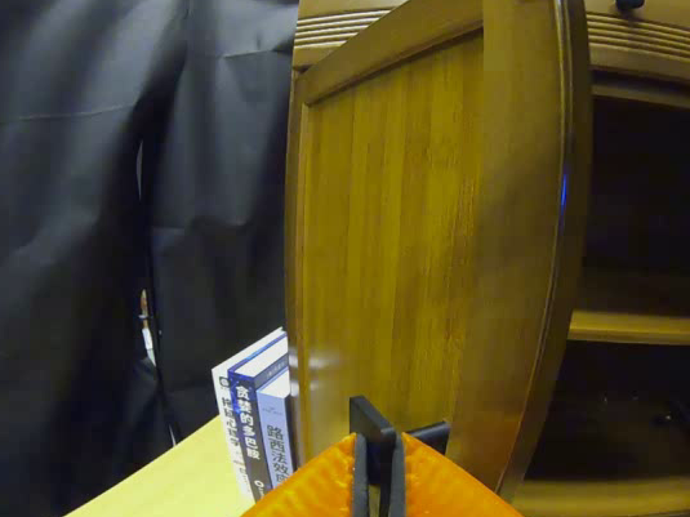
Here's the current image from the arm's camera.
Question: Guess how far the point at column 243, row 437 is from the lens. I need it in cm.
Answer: ~41.1 cm.

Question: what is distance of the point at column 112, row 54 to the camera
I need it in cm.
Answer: ~48.3 cm.

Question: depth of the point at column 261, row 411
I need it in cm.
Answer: ~38.8 cm.

